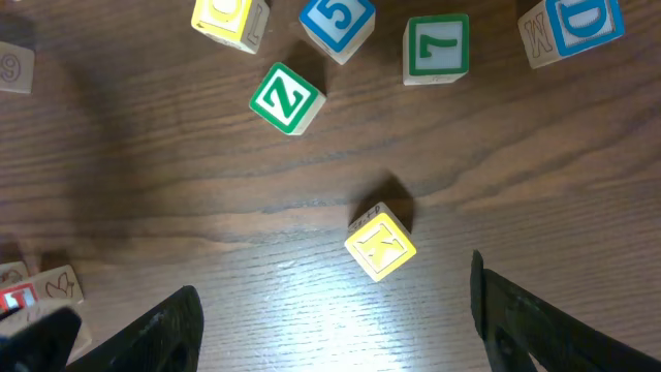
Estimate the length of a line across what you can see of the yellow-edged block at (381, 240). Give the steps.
Physical span ≈ 3.2 cm
Edges: (356, 260), (401, 225)
Span in pixels = sqrt((401 - 356)^2 + (260 - 225)^2) = 57 px
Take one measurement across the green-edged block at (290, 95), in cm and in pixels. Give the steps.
Physical span ≈ 2.9 cm
Edges: (271, 122), (302, 79)
Span in pixels = sqrt((302 - 271)^2 + (122 - 79)^2) = 53 px
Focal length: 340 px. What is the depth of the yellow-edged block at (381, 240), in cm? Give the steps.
Depth = focal length * physical span / span in pixels = 340 * 3.2 / 57 = 19.1 cm
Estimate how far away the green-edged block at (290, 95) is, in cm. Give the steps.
Depth = focal length * physical span / span in pixels = 340 * 2.9 / 53 = 18.6 cm
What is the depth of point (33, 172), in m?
0.241
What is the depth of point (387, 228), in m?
0.186
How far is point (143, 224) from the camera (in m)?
0.237
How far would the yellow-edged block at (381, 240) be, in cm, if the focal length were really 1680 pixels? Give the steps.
Depth = focal length * physical span / span in pixels = 1680 * 3.2 / 57 = 94.3 cm
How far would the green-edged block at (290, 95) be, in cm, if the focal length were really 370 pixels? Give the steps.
Depth = focal length * physical span / span in pixels = 370 * 2.9 / 53 = 20.2 cm
